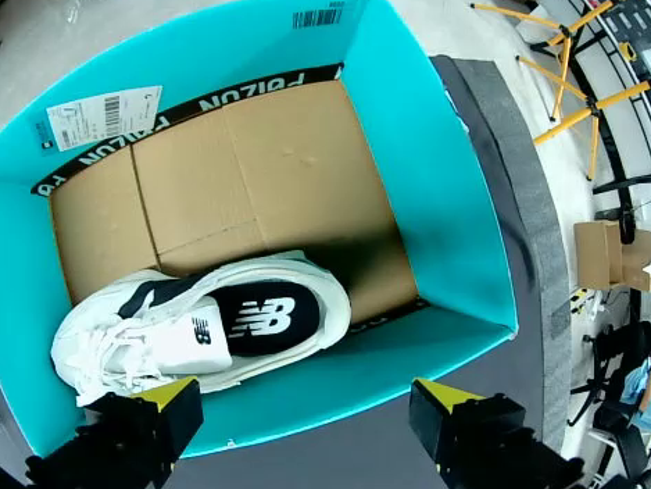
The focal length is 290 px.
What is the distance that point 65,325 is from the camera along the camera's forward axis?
0.184 metres

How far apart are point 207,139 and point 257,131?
0.055 metres

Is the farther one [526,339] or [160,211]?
[526,339]

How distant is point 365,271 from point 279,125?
182 millimetres

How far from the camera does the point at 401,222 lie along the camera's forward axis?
0.298 metres

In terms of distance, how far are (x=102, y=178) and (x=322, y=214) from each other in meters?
0.263

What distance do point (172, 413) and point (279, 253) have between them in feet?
0.705

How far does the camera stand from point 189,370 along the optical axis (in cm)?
17.7

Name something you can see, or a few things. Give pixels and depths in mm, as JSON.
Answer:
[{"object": "shoebox", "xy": [453, 254], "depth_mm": 223}, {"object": "white tag", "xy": [106, 117], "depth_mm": 197}, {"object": "brown cardboard floor", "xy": [244, 186], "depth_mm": 289}]

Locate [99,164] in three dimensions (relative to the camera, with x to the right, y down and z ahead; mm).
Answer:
(-264, -105, 261)

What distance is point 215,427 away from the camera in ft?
0.493

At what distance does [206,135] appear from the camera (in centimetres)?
28.5

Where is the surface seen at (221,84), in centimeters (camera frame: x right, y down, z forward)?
(-9.8, -16.1, 24.4)

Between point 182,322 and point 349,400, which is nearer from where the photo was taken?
point 349,400

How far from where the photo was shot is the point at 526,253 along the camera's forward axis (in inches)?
13.56

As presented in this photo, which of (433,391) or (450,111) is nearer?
(433,391)

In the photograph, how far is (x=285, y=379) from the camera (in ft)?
0.662

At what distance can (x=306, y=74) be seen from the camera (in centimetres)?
28.3
